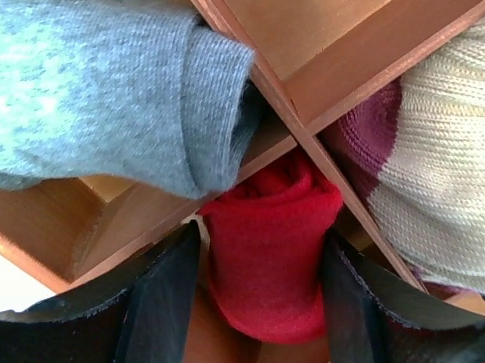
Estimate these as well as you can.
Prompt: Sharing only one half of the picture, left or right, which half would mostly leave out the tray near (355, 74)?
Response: left

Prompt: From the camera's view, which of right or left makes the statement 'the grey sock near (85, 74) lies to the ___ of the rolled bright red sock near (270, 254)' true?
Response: left

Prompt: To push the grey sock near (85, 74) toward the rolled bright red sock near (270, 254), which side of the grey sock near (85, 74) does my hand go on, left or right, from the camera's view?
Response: left

